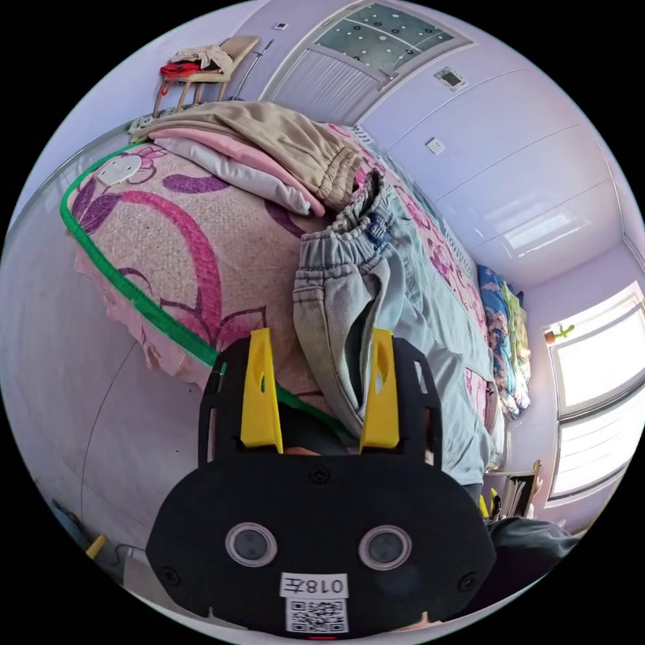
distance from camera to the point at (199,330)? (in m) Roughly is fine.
About 0.14 m.
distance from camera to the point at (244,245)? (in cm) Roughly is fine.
About 17 cm.
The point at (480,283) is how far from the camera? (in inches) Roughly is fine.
About 46 in.
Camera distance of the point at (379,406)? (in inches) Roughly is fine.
About 3 in.
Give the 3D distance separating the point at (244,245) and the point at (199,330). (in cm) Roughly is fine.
About 9 cm.
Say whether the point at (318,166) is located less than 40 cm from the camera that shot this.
Yes.
